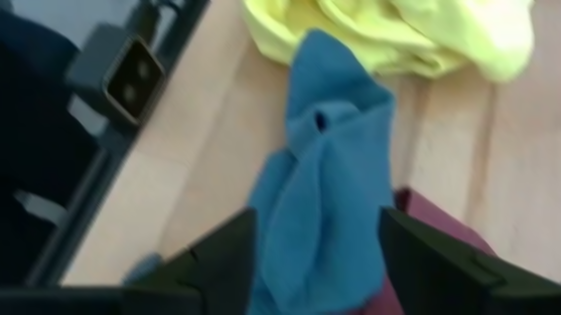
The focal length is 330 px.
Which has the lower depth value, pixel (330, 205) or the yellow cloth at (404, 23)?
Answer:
Pixel (330, 205).
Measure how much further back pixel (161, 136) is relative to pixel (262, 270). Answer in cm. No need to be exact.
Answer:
6 centimeters.
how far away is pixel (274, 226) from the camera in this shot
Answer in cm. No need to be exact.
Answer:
16 centimeters.
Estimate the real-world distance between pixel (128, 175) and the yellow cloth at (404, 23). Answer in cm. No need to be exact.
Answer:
20 centimeters.
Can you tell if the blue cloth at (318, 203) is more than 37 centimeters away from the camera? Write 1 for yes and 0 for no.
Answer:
0
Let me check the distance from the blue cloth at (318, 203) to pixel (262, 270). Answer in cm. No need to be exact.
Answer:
4 centimeters.
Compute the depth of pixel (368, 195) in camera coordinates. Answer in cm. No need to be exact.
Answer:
16 centimeters.
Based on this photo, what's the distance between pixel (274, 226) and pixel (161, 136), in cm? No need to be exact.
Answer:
11 centimeters.
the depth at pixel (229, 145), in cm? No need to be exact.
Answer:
22 centimeters.
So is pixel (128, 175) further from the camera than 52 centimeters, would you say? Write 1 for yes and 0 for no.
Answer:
0
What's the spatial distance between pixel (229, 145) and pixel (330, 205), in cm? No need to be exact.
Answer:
9 centimeters.
